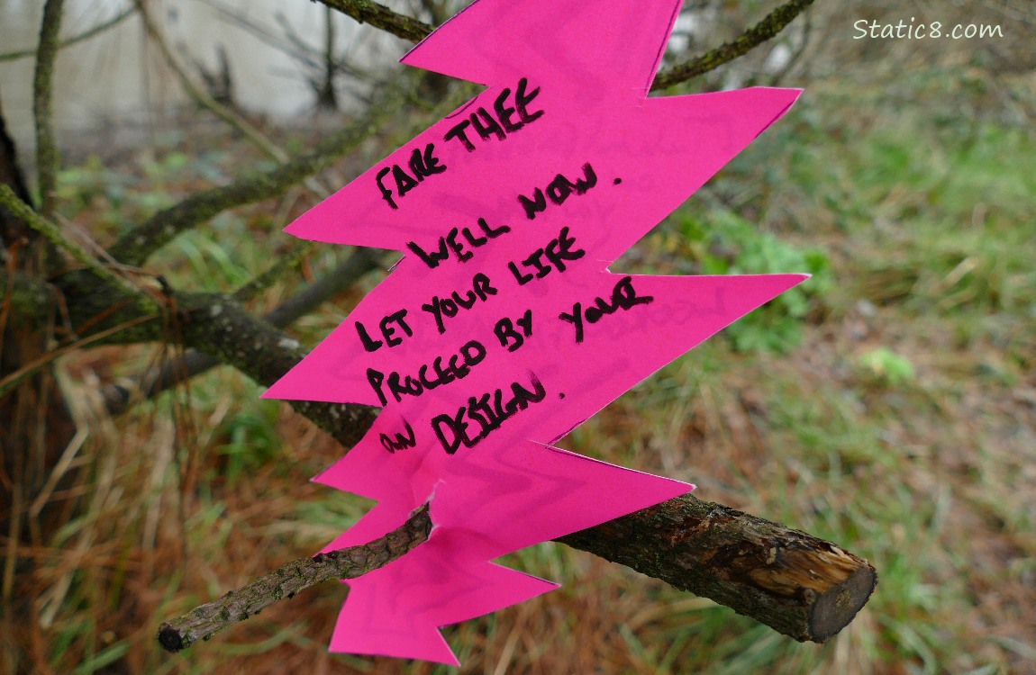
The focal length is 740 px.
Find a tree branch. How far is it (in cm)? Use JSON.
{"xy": [635, 538], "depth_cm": 32.2}
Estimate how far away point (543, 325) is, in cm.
32.0
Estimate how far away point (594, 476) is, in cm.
31.9
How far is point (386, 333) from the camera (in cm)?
34.2
